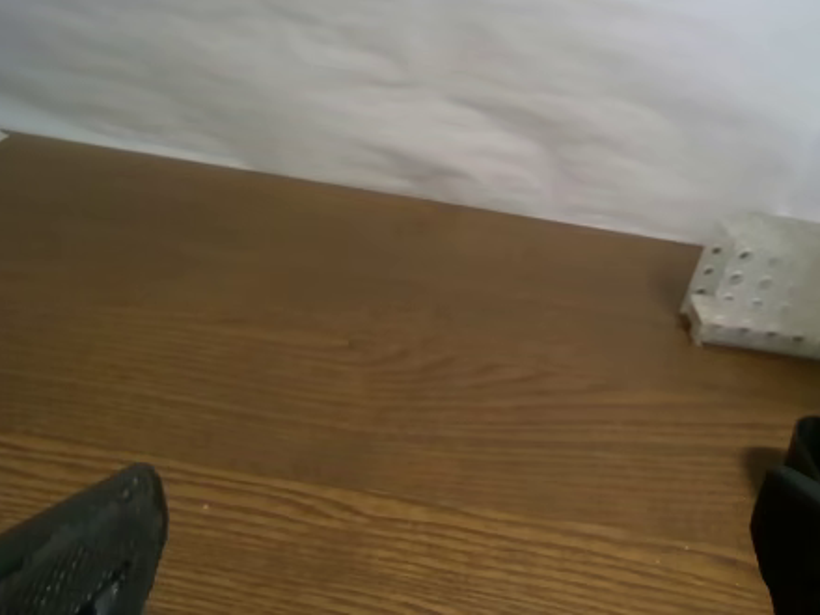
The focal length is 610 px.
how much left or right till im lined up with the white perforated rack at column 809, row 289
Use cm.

24.2 to the right

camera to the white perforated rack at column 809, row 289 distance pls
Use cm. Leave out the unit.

44.7

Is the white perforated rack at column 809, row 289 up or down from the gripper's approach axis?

down

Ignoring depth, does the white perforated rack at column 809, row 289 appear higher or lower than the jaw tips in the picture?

higher

